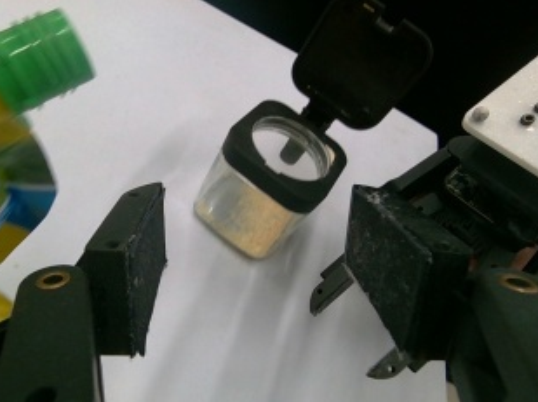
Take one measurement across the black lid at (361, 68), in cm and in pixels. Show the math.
Real span ≈ 7.4 cm
Opposite edges: (309, 34), (403, 95)
Apparent span = √((403 - 309)² + (95 - 34)²) = 112 px
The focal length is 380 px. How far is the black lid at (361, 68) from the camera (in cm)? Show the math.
Distance from the camera = focal length · real span / apparent span = 380 · 7.4 / 112 = 25.1 cm
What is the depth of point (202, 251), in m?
0.28
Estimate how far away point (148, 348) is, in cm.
22.5
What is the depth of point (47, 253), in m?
0.24
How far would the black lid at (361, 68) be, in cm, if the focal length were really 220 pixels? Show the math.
Distance from the camera = focal length · real span / apparent span = 220 · 7.4 / 112 = 14.5 cm
